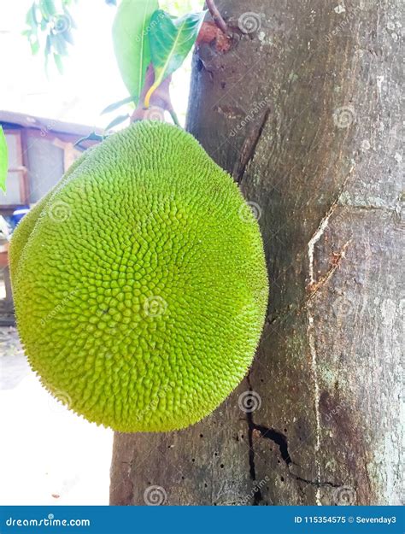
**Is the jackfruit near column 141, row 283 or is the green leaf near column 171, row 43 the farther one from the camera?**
The green leaf.

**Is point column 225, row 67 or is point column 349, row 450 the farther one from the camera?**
Point column 225, row 67.

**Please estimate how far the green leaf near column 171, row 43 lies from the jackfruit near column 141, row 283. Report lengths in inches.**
12.0 inches.

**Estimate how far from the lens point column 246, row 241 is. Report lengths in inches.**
31.4 inches.

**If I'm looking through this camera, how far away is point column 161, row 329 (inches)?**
29.0 inches.

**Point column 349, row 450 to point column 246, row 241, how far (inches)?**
9.2 inches.

